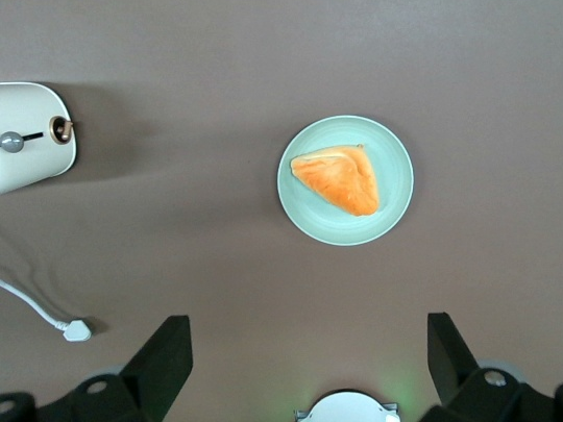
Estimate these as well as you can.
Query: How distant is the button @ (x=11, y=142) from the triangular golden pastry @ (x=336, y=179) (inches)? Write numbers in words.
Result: fifteen inches
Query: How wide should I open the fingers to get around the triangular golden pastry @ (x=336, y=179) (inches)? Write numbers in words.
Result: four inches
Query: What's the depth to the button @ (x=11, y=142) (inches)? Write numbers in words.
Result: eighteen inches
